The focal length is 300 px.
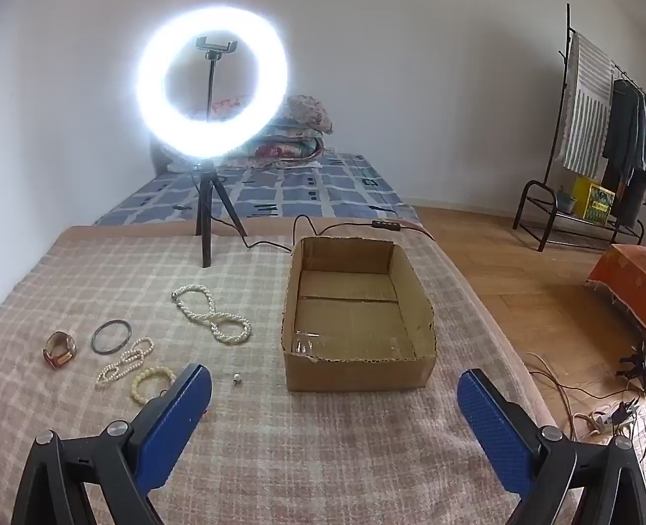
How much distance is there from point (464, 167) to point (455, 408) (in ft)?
6.08

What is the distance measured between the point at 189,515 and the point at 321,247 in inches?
16.83

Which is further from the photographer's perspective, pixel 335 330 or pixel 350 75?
pixel 350 75

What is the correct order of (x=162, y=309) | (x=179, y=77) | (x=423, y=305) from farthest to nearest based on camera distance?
(x=179, y=77), (x=162, y=309), (x=423, y=305)

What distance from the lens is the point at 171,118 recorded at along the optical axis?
1.456 ft

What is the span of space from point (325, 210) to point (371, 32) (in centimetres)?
129.1

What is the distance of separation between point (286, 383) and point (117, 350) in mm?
244

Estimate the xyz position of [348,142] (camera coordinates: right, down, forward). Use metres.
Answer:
(0.147, -0.710, 1.677)

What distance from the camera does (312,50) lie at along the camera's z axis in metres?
1.38

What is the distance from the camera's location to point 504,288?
1.12 metres

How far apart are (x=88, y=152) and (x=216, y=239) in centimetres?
58.3

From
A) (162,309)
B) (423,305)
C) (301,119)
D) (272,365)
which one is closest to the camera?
(272,365)

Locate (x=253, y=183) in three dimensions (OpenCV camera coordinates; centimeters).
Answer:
(-25.2, -28.7, 104.7)

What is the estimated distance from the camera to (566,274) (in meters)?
1.27

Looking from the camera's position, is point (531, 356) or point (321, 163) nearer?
point (531, 356)

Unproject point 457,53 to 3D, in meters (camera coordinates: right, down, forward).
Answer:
(0.801, -1.288, 1.367)

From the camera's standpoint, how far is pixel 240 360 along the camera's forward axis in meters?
0.34

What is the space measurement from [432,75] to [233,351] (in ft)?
5.97

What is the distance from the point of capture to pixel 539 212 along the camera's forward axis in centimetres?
184.9

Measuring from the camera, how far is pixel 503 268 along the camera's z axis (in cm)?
126.8

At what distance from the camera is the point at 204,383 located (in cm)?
9.5

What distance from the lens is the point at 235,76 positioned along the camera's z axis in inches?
53.99

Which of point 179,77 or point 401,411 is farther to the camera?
point 179,77
